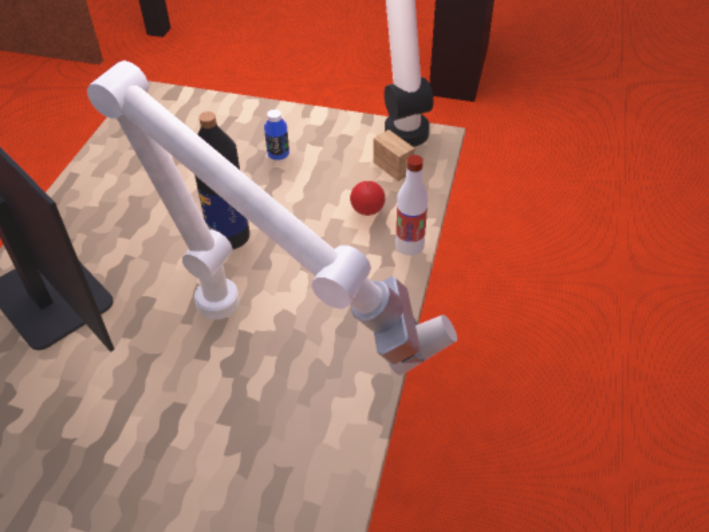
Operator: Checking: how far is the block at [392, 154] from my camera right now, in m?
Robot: 1.64 m
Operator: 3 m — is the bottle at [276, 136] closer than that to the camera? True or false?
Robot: true
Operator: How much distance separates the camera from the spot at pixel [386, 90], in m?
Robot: 1.70 m
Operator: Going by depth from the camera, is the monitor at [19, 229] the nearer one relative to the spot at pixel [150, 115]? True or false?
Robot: false
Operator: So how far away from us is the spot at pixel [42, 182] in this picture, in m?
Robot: 2.63 m
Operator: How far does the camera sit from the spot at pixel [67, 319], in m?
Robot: 1.41 m
